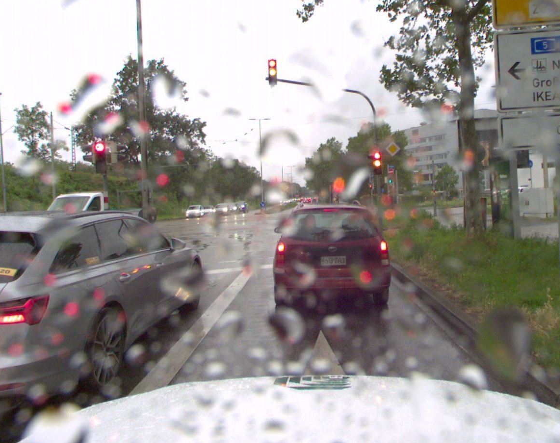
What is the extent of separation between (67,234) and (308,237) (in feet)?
10.6

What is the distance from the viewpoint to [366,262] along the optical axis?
20.2 feet

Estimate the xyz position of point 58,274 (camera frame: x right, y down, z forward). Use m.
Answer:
(-1.53, 0.36, 3.38)

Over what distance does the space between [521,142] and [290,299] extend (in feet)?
13.1

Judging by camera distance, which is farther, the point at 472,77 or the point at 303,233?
the point at 472,77

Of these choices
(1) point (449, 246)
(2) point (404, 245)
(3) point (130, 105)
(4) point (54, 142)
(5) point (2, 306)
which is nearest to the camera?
(5) point (2, 306)

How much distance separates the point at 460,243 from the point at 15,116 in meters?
47.7

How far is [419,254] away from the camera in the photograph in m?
9.62

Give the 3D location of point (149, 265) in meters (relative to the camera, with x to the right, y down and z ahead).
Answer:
(-1.34, 0.44, 4.98)

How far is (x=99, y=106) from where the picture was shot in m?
61.2

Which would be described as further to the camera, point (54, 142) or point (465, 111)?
point (54, 142)

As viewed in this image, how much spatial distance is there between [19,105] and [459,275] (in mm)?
49968

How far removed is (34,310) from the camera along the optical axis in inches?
124

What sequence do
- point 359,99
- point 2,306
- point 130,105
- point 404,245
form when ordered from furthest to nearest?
point 130,105 > point 359,99 > point 404,245 > point 2,306

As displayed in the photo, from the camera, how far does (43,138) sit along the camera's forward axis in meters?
48.0

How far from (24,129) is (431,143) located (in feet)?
164

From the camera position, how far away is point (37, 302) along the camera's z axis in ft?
10.6

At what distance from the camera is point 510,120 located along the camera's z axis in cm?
653

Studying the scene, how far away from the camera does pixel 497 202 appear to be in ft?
22.2

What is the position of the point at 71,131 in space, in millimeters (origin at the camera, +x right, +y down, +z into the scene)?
(-28305, -12308, 65279)

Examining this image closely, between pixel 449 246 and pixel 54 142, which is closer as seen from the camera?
pixel 449 246

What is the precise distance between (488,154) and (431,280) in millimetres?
2272

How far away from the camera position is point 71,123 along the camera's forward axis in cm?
6526
